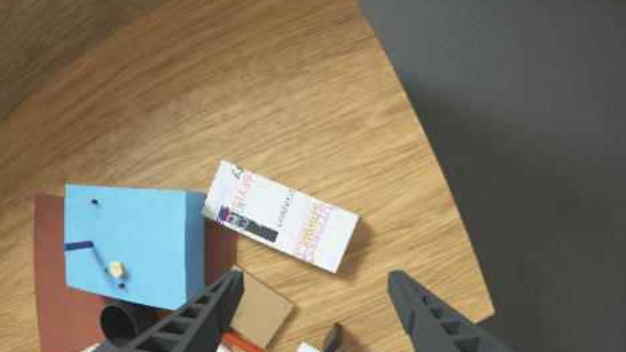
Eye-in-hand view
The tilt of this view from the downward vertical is 7 deg.
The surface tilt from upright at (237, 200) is 90 deg.
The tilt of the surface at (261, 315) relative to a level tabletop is 0 deg.
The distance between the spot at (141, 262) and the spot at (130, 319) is 122 mm.
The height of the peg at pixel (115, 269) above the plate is 9 mm.
